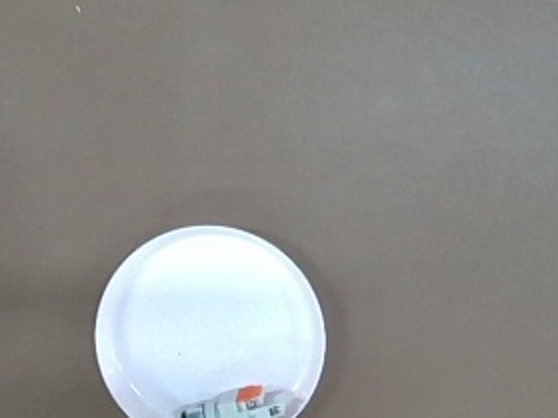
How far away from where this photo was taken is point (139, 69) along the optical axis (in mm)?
621

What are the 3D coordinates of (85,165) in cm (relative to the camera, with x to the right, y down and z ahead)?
(-15.6, -3.4, 62.8)

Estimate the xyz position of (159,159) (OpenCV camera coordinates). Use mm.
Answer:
(-95, -39, 623)

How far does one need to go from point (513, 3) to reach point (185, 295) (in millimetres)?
338

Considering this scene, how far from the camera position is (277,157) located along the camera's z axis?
616mm

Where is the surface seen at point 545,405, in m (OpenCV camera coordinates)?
(0.214, 0.158, 0.607)

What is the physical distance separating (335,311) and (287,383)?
70 mm

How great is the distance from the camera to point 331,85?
0.610 metres

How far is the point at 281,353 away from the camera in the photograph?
61.8cm

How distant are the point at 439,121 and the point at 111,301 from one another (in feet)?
0.963

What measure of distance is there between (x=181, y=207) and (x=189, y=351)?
0.117m

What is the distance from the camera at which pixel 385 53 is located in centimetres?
60.6

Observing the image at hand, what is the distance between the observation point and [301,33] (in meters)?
0.610

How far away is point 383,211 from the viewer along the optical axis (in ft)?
2.005

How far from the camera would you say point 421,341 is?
0.613 m

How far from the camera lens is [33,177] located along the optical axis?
0.632 meters

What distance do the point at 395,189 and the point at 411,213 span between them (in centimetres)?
2.3

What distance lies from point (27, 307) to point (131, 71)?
0.692ft
